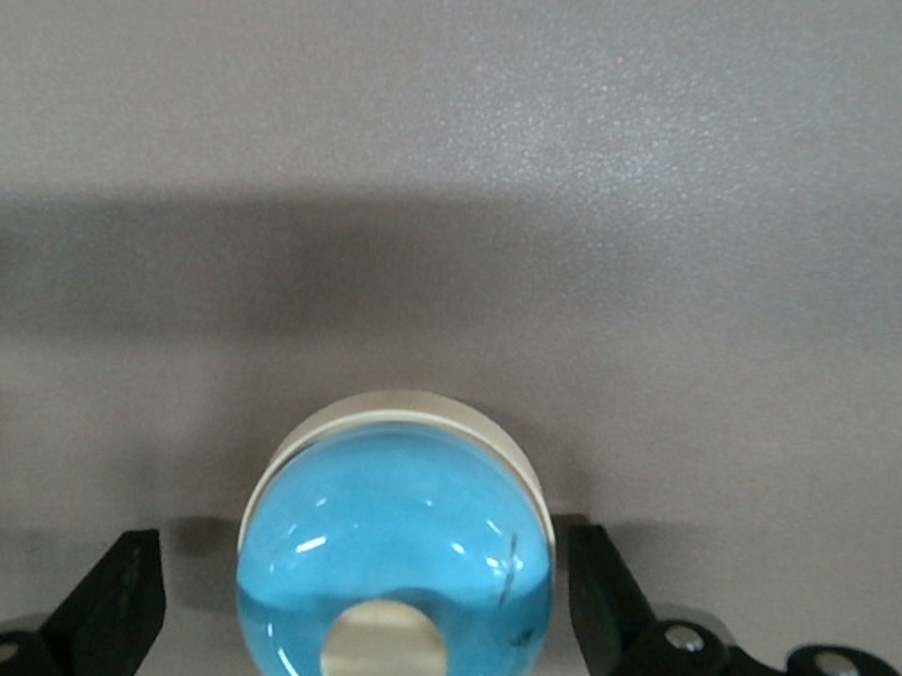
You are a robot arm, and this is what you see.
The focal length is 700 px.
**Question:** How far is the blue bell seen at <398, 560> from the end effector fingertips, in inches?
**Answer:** 2.1

